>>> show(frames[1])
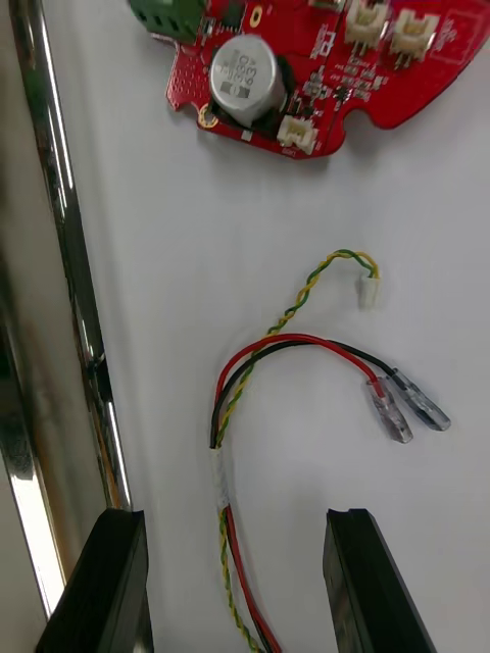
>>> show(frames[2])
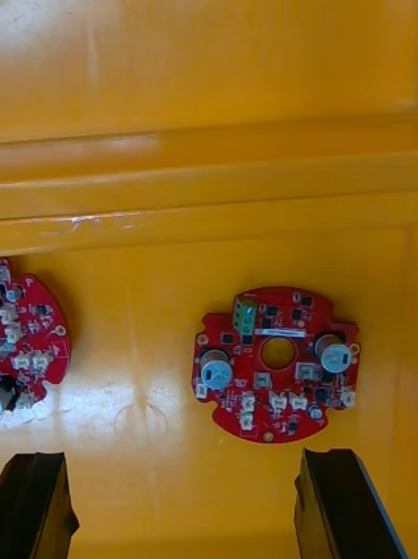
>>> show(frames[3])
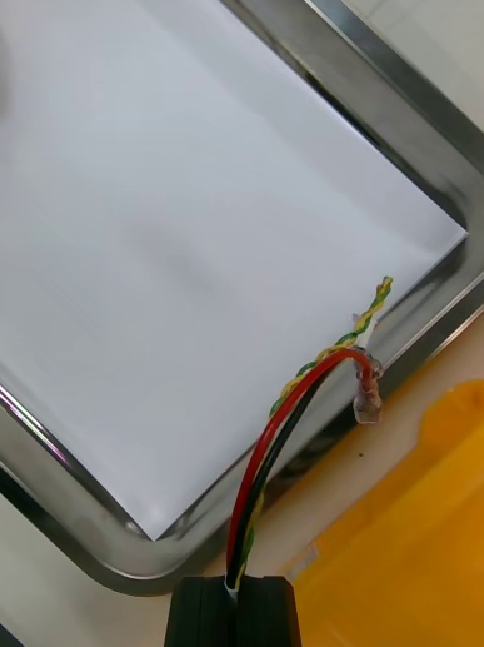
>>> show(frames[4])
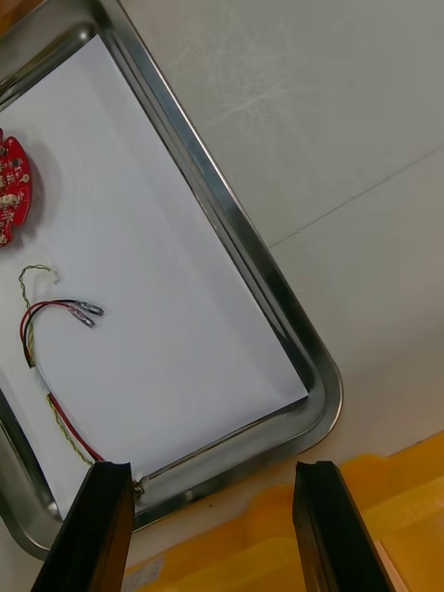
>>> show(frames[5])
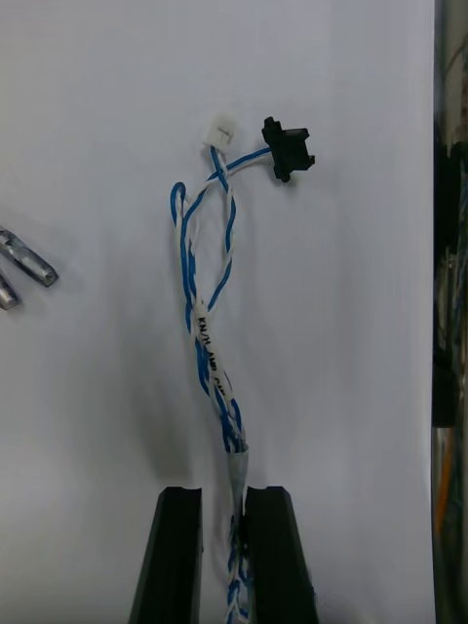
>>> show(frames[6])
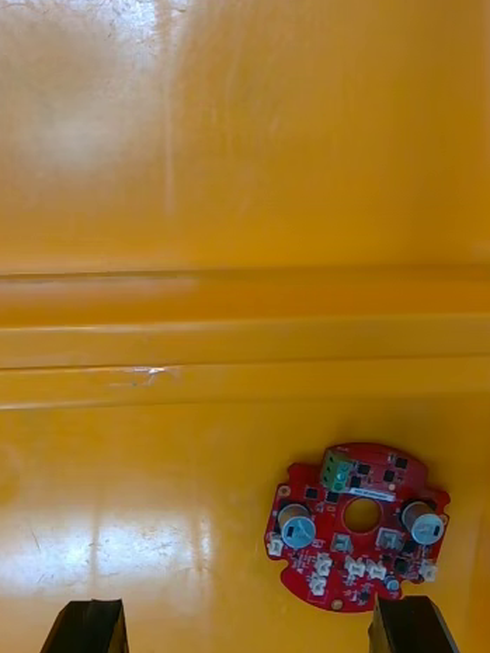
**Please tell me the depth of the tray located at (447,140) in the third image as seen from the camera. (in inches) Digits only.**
7.8

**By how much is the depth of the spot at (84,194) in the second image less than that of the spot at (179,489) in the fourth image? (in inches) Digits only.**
2.0

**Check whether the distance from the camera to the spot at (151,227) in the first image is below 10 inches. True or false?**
True.

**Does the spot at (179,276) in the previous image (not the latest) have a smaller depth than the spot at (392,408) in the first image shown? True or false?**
True.

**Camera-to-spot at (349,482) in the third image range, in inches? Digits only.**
9.6

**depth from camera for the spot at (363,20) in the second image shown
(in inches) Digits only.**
8.9

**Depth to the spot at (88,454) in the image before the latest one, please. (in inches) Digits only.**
4.5

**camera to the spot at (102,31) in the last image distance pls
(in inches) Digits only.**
8.6

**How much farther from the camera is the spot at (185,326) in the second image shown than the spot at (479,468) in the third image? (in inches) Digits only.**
4.7

